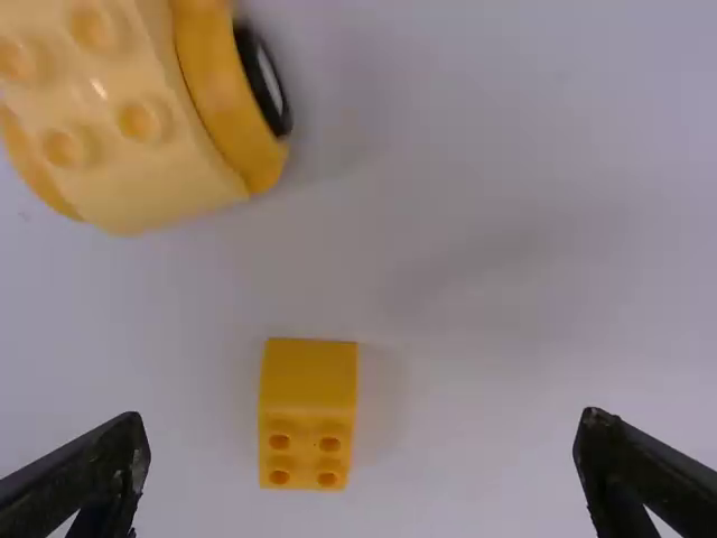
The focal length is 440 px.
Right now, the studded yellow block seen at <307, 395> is 2 inches from the gripper tips.
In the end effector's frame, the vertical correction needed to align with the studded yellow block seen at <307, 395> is 1 inch down.
